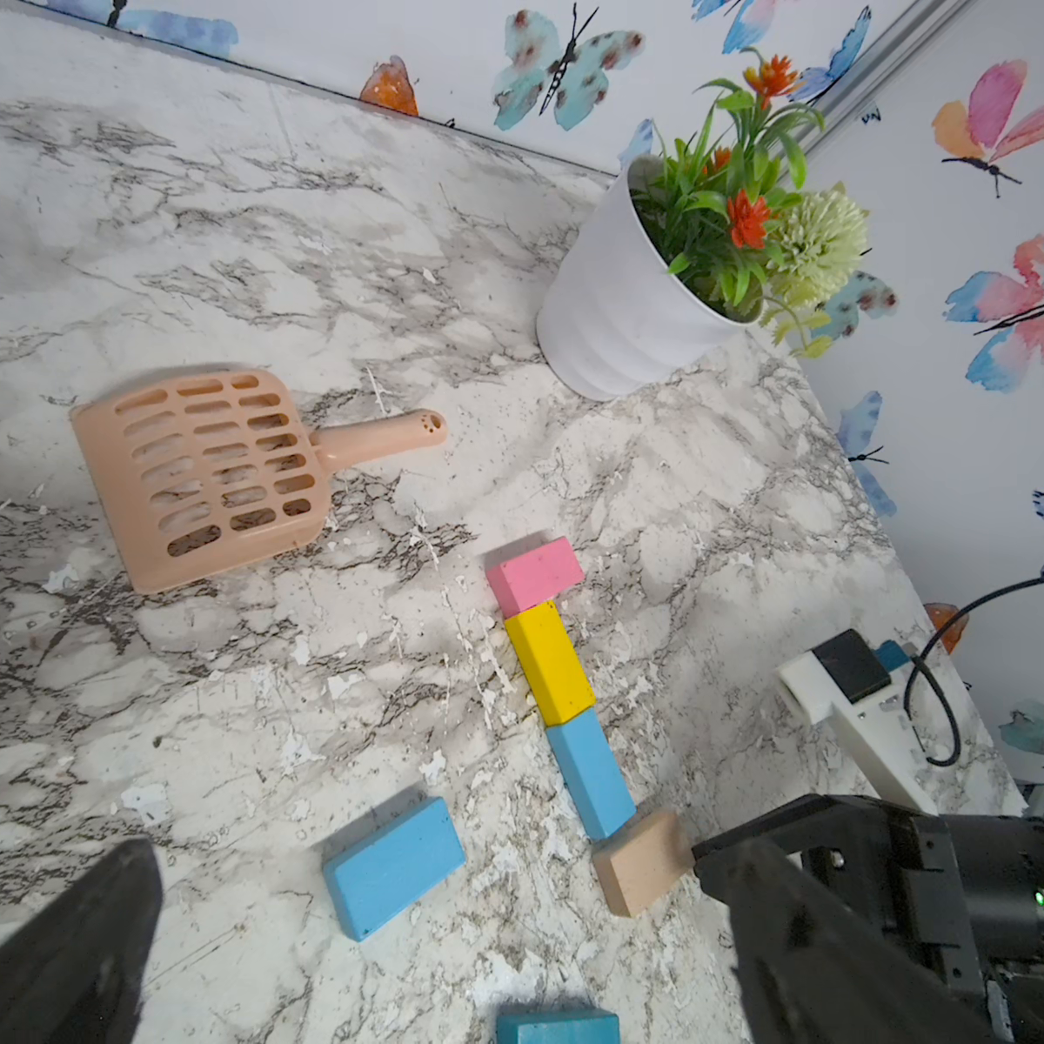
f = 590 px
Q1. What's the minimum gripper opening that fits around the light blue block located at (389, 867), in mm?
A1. roughly 32 mm

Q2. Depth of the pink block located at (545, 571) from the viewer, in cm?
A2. roughly 35.3 cm

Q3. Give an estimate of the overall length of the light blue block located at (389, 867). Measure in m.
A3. roughly 0.059 m

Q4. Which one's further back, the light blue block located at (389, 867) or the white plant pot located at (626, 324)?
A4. the white plant pot

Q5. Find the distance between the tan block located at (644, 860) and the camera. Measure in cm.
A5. roughly 30.9 cm

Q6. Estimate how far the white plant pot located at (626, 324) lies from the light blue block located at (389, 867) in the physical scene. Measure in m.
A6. roughly 0.330 m

